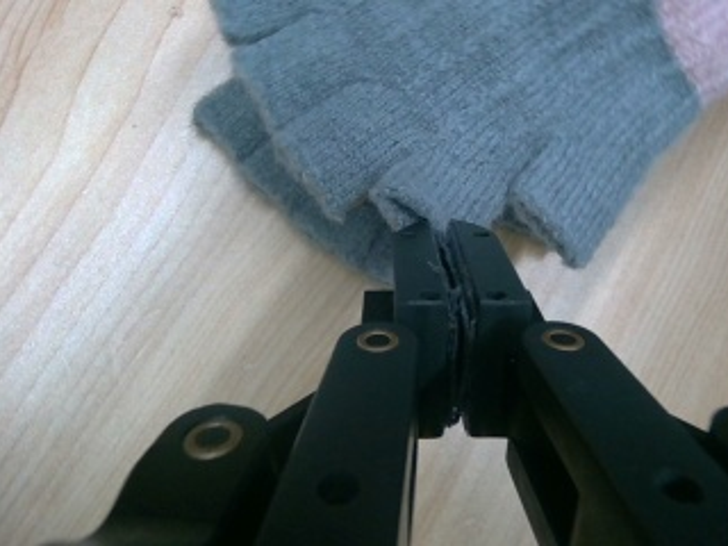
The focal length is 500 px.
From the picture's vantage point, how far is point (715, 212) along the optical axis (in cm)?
16.6

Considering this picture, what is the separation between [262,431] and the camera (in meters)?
0.062

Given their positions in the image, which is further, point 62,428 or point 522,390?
point 62,428

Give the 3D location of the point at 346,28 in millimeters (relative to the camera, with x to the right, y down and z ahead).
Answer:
(-5, -76, 154)

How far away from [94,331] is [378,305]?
3.58 inches

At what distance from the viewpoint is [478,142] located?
0.467ft

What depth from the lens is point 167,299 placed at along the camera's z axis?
0.147 metres

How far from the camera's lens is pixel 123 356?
143 millimetres

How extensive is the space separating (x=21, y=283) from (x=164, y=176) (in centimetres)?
4.8

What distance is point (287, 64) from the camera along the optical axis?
14.7cm

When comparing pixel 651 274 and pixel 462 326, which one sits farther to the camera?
pixel 651 274

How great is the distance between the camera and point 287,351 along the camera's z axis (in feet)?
0.480

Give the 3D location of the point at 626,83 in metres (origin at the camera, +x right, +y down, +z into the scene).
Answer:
(0.084, -0.061, 0.150)

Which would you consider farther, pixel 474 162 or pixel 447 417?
pixel 474 162

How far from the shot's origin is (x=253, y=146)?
152mm

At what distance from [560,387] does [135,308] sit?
123 millimetres

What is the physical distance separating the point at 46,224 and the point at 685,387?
20.3 centimetres
